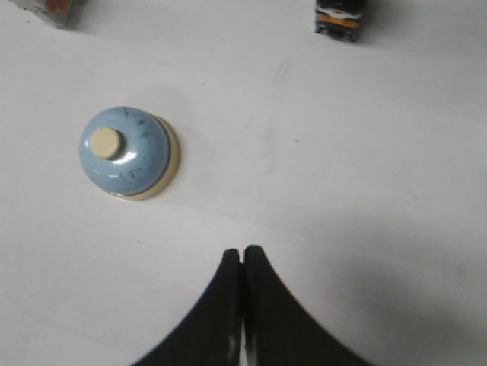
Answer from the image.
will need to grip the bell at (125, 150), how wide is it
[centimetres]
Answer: Roughly 6.6 cm.
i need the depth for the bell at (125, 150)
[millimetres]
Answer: Roughly 236 mm.
